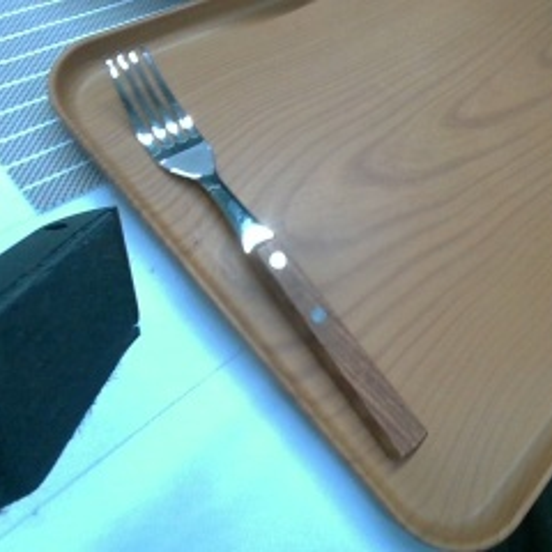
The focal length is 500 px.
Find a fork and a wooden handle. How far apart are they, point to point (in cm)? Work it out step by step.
Fork: pixel (166, 132), depth ≈ 21.8 cm
Wooden handle: pixel (389, 419), depth ≈ 19.3 cm
Difference across the image ≈ 15.2 cm
Depth difference = 21.8 - 19.3 = 2.5 cm
Distance = √(difference across the image² + depth difference²) = √(15.2² + 2.5²) = 15.4 cm
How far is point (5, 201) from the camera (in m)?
0.190
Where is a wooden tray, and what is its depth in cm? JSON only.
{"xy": [447, 136], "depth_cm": 26.6}
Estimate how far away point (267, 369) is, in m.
0.182
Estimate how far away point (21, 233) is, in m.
0.186
